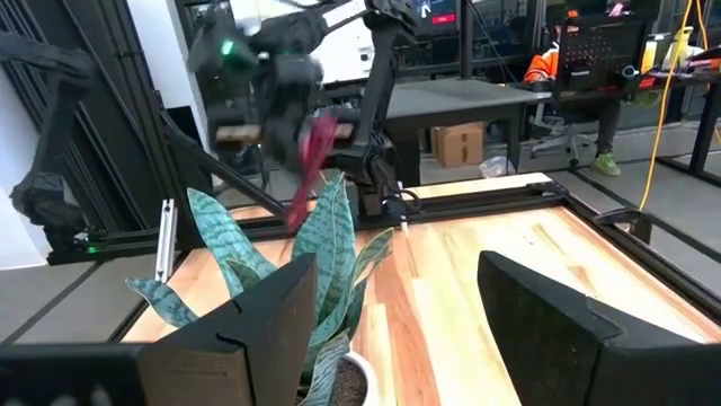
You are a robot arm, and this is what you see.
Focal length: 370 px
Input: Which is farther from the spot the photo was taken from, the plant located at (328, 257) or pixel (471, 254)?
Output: Pixel (471, 254)
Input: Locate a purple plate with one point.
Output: No purple plate in this image
